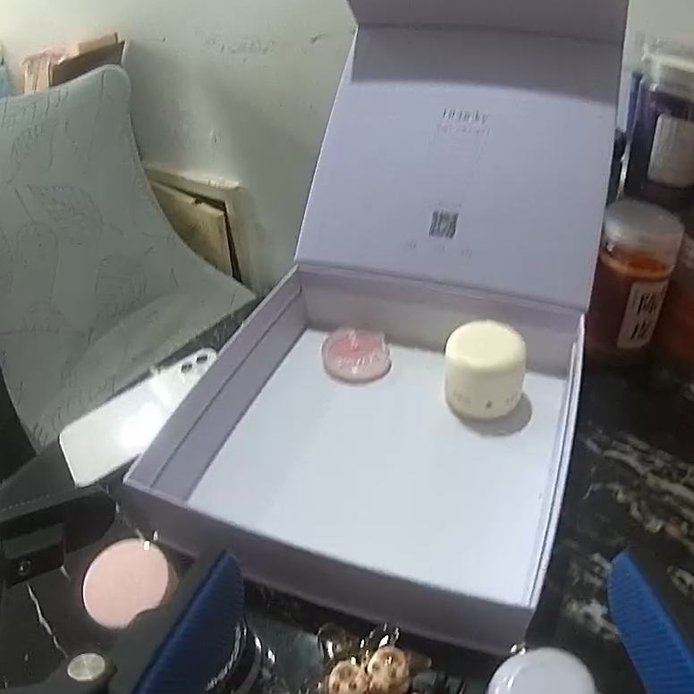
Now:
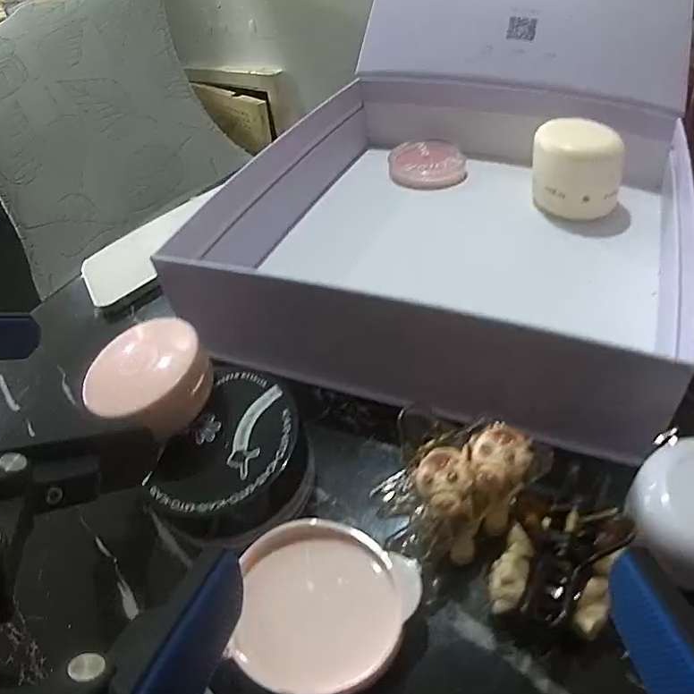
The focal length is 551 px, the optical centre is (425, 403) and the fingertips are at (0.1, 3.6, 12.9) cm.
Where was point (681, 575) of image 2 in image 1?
out of view
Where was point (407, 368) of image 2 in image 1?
[327, 586]
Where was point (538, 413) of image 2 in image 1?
[427, 622]
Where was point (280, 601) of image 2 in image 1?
out of view
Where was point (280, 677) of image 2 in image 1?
out of view
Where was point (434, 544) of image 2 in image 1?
out of view
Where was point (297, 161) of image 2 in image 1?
[241, 363]
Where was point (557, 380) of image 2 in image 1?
[436, 608]
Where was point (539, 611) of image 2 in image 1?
out of view
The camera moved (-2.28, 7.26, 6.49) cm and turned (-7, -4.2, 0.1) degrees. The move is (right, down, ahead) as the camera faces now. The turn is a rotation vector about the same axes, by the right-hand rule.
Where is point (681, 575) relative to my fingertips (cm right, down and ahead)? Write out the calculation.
In image 1: out of view, so can't triangulate
Depth by eye ≈ 15.7 cm
Right of the camera ≈ 8.2 cm
Down from the camera ≈ 5.5 cm
From the fingertips = (right, down, depth) - fingertips = (8.2, 5.5, 15.7) - (0.1, 3.6, 12.9) = (8.1, 1.9, 2.8) cm
Between the fingers? no
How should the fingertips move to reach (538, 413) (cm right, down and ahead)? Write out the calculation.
In image 1: (427, 622)
Lens distortion: too large to triangulate
Depth by eye ≈ 20.5 cm
Right of the camera = (x - centre x) · depth / focal length = (538 - 425) · 20.5 / 551 = 4.2 cm
Down from the camera = (y - centre y) · depth / focal length = (413 - 403) · 20.5 / 551 = 0.4 cm
From the fingertips = (right, down, depth) - fingertips = (4.2, 0.4, 20.5) - (0.1, 3.6, 12.9) = (4.1, -3.2, 7.6) cm
Between the fingers? no
